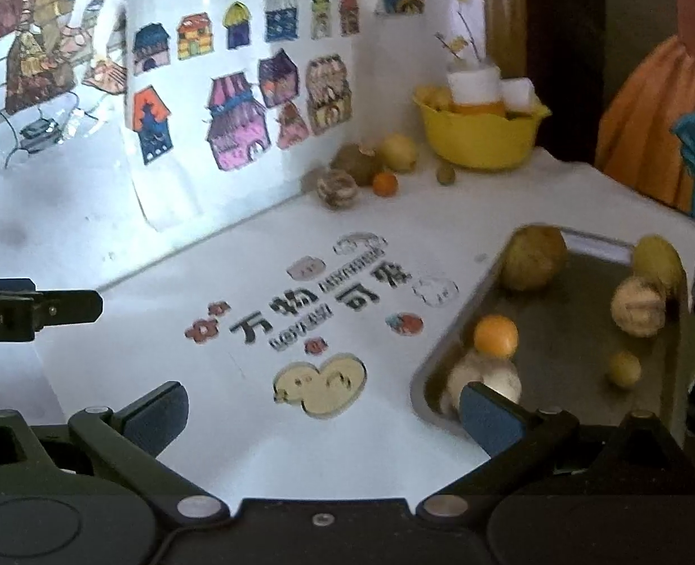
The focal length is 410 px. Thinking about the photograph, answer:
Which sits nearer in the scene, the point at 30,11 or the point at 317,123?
the point at 30,11

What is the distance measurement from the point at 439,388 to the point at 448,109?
0.478 meters

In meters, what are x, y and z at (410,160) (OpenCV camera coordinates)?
(0.093, -0.179, 0.596)

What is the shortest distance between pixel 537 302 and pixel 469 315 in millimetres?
78

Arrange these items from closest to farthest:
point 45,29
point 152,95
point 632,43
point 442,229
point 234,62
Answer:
point 45,29
point 152,95
point 234,62
point 442,229
point 632,43

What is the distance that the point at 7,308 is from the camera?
0.471 feet

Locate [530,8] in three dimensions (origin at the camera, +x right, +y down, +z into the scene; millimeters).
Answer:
(319, -464, 554)

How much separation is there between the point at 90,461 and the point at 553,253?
38.3cm

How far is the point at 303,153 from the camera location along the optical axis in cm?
52.8

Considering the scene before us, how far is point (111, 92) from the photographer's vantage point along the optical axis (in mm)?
336

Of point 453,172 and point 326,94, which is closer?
point 326,94

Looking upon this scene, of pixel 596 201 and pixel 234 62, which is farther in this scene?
pixel 596 201

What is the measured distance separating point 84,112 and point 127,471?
15.62 inches

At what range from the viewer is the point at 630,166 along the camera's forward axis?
0.724 meters

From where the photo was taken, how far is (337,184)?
50.8cm

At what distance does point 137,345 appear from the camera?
35.1 cm

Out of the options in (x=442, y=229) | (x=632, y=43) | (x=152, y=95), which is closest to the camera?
(x=152, y=95)

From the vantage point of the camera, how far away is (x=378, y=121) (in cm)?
61.4

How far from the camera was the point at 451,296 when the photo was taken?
1.264ft

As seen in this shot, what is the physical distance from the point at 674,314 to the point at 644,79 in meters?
0.590

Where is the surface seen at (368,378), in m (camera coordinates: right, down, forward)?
(0.016, 0.073, 0.315)

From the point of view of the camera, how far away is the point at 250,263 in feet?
1.467

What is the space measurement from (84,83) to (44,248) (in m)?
0.173
